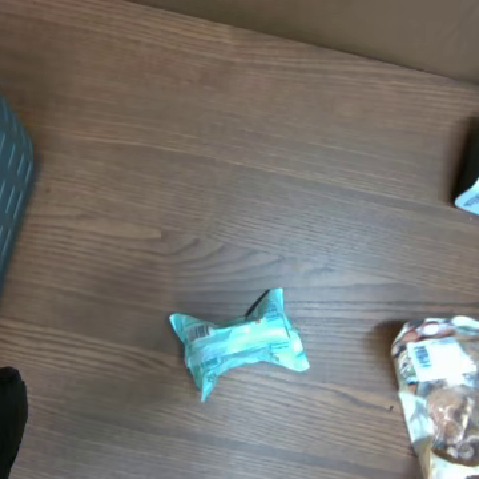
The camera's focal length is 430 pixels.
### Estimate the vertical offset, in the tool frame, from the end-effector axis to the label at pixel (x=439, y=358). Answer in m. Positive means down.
+0.220

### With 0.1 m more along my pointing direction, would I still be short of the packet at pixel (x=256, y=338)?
Yes

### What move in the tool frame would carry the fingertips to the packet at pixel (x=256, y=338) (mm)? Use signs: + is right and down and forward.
(+7, +189, +254)

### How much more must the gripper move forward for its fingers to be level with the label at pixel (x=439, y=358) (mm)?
262

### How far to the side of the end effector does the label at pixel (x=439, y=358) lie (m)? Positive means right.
+0.189

